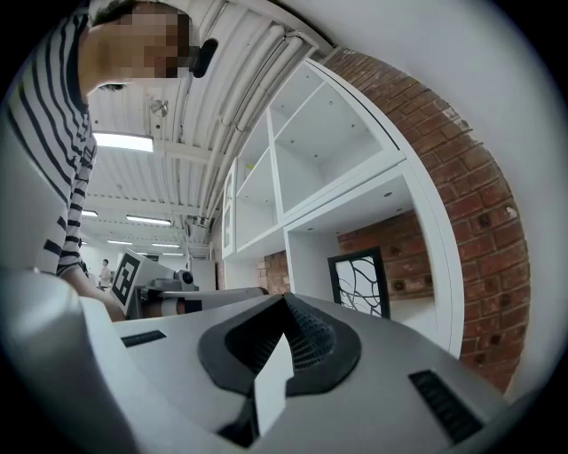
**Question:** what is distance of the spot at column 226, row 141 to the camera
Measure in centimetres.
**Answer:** 159.8 cm.

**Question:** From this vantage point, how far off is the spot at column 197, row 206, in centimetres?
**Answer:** 306.7 cm.

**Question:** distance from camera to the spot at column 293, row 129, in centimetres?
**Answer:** 39.2 cm.

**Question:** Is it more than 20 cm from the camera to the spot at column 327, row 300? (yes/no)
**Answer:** Yes.

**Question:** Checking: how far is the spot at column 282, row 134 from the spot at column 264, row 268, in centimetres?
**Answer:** 89.9 cm.

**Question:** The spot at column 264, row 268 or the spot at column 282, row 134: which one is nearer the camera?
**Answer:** The spot at column 282, row 134.

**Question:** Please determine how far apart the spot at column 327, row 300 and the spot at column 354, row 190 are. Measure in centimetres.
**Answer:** 29.6 cm.

